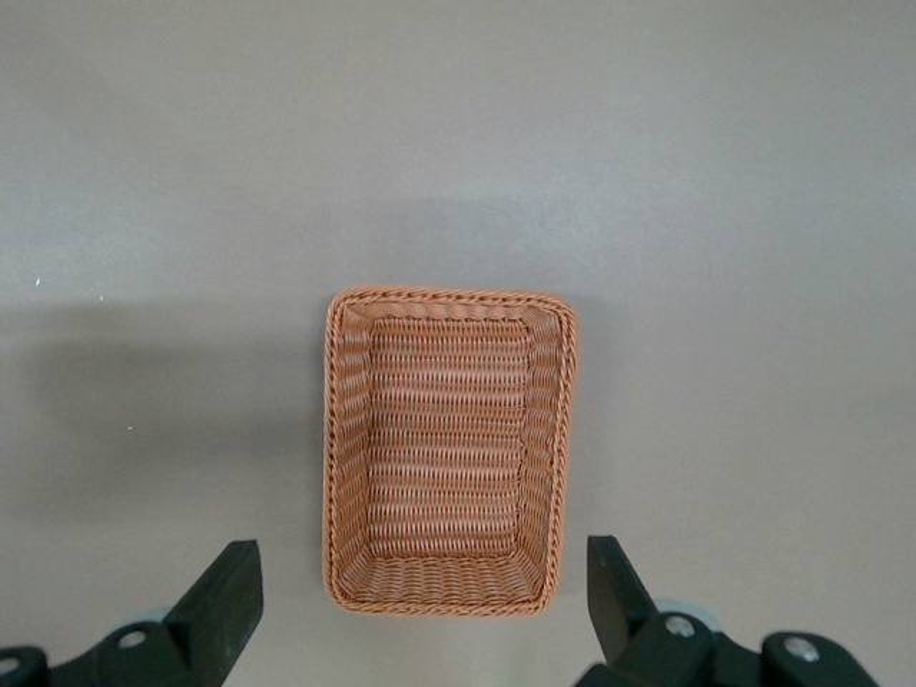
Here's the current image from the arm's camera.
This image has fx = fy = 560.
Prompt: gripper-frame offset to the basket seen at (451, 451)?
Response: right 0.004 metres; down 0.105 metres; forward 0.428 metres

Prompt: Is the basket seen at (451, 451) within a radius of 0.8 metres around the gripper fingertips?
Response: yes

